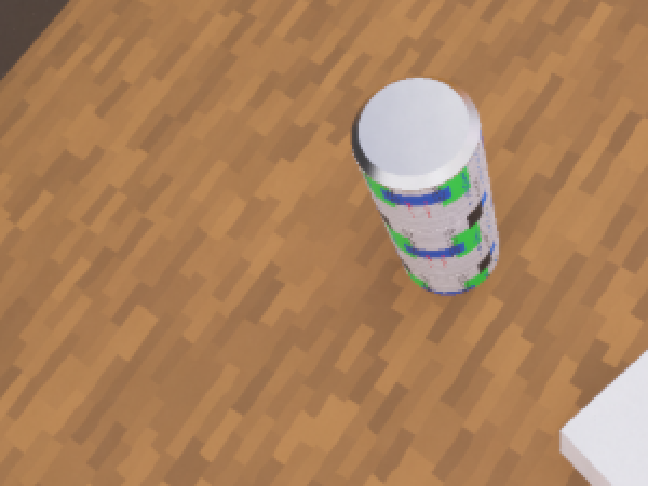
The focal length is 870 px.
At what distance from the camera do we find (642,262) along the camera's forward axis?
44.1 cm

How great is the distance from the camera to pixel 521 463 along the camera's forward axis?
41.8cm

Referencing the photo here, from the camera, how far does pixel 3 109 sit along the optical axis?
58.4 cm

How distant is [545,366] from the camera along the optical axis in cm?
43.3

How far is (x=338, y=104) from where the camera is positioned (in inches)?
20.64

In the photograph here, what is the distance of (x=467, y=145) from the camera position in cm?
34.3

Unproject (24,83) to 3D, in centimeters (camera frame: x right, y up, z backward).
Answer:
(-18.9, 10.1, -58.8)

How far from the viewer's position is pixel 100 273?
0.519 metres

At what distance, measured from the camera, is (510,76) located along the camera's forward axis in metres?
0.503

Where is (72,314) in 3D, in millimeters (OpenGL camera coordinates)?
(-141, -41, -513)
